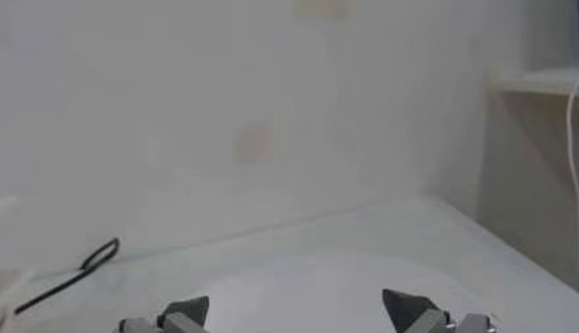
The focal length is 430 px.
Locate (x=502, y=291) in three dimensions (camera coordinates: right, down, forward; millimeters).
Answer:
(208, 122, 414)

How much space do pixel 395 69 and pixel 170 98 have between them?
34.0cm

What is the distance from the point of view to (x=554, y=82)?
54.8 centimetres

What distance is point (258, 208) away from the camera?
2.256 ft

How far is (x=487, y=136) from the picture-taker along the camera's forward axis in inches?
27.77

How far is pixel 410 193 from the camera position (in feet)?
2.333

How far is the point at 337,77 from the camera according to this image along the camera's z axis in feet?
2.158

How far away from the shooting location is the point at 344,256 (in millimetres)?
485

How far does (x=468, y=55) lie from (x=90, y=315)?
2.145ft

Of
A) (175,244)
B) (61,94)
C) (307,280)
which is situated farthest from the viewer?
(175,244)

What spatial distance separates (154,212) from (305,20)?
0.369 meters

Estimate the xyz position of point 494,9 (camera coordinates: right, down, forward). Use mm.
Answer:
(304, -230, 662)

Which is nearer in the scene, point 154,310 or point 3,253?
point 154,310

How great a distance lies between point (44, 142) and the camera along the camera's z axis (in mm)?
635

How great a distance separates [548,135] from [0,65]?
33.21 inches

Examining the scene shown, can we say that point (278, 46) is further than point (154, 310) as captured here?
Yes

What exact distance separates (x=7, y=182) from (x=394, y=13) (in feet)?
2.078

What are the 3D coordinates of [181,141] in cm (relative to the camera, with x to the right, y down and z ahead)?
(-16.3, -3.7, 65.3)

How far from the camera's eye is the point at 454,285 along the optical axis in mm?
381

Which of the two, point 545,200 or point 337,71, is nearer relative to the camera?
point 337,71

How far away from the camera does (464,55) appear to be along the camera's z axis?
673 mm

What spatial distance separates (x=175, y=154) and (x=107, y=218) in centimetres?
15.2

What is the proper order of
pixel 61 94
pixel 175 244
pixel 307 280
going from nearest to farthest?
pixel 307 280 → pixel 61 94 → pixel 175 244
